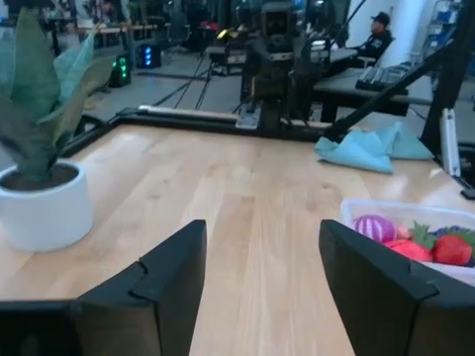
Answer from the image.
Input: Along the gripper's pointing direction, how far is the fingertip plane from the red strawberry located at (453, 250), in centimetres? Answer in JSON.
Output: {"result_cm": 18.5}
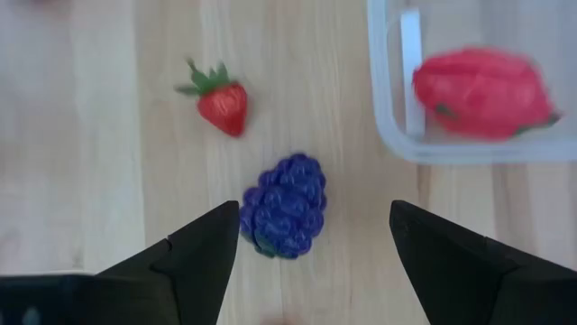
Input: Along the gripper's pointing direction, how far is the fingertip plane from the dark purple toy blackberry located at (285, 203), in centimetres? Answer in JSON.
Output: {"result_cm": 4.5}
